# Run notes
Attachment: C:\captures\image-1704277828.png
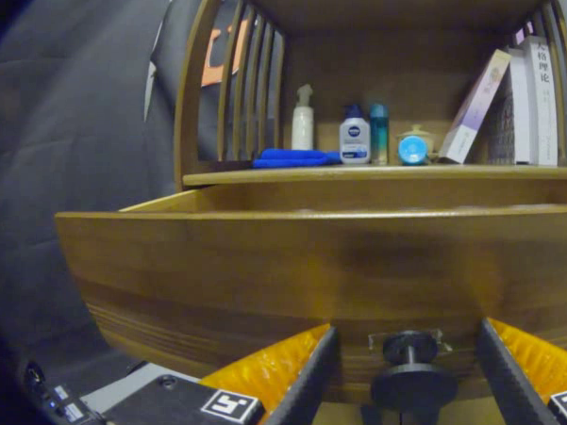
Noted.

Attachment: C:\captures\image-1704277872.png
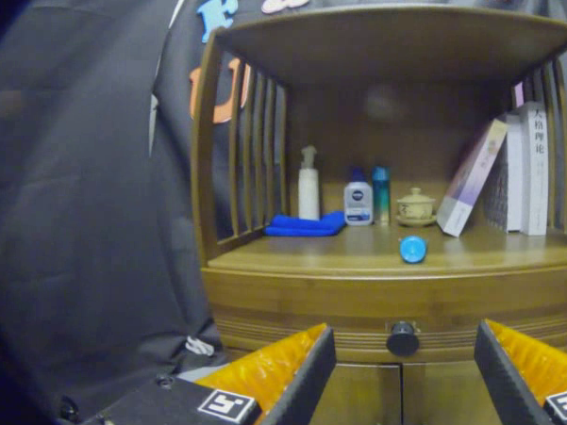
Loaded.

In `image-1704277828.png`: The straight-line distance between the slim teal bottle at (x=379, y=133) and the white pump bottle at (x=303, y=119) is 166 mm.
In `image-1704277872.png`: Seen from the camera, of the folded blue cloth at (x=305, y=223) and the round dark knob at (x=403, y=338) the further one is the folded blue cloth.
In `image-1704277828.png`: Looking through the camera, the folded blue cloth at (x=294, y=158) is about 531 mm away.
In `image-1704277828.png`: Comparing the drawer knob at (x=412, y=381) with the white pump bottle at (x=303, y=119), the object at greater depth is the white pump bottle.
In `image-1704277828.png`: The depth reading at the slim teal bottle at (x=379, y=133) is 586 mm.
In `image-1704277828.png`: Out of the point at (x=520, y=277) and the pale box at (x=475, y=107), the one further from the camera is the pale box at (x=475, y=107).
